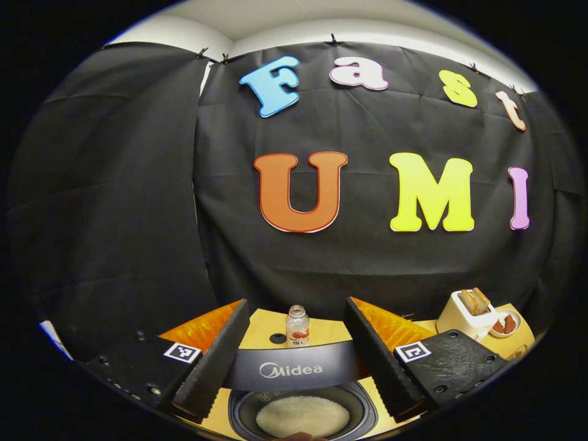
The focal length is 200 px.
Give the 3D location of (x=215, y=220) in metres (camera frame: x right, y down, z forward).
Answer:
(-0.302, 0.001, 0.708)

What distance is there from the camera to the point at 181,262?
65.7 centimetres

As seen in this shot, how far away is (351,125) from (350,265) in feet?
1.766

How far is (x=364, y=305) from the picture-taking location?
13.1 cm

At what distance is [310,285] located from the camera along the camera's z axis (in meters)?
0.673

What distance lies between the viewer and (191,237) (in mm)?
696

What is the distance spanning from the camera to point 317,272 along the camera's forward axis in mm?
658

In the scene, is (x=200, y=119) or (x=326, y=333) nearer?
(x=326, y=333)

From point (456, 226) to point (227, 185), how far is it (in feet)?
2.776

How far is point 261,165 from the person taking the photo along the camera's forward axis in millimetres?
656

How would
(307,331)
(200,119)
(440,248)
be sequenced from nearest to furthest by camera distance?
(307,331)
(440,248)
(200,119)

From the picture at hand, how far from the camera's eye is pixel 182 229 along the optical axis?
662 mm

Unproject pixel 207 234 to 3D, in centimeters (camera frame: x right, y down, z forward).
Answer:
(-35.8, 6.3, 75.0)

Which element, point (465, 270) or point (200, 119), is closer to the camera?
point (465, 270)

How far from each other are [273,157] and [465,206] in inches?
28.01

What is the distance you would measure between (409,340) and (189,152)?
0.846 metres

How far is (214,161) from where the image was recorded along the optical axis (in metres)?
0.678
